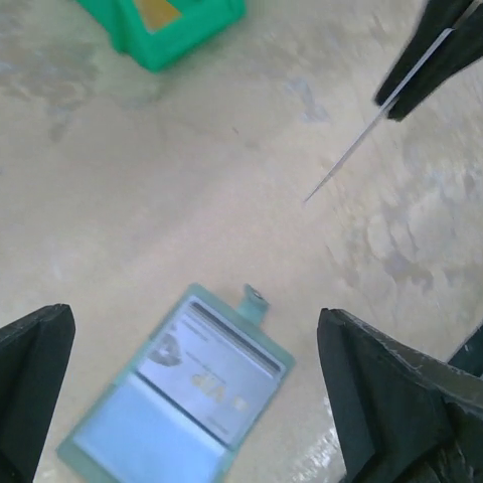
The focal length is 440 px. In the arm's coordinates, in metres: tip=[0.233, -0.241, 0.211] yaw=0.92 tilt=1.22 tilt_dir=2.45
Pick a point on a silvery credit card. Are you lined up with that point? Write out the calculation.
Silvery credit card: pixel (205, 366)
Going straight down, the gripper lands at: (176, 369)
Gap right in the image: about 0.022 m
Gap up in the image: about 0.003 m
Image right, in the arm's axes = (cos(yaw), sin(yaw)) = (cos(0.92), sin(0.92)) = (0.606, 0.796)
Image up, in the arm's axes = (-sin(yaw), cos(yaw)) = (-0.796, 0.606)
Move = gap right * image right + gap up * image up = 0.022 * (0.606, 0.796) + 0.003 * (-0.796, 0.606) = (0.011, 0.019) m
Target = tip + move = (0.233, -0.241) + (0.011, 0.019) = (0.244, -0.222) m
Length of the move = sqrt(0.011^2 + 0.019^2) = 0.022 m
Lined up (within 0.02 m)? 0.022 >= 0.02, so no
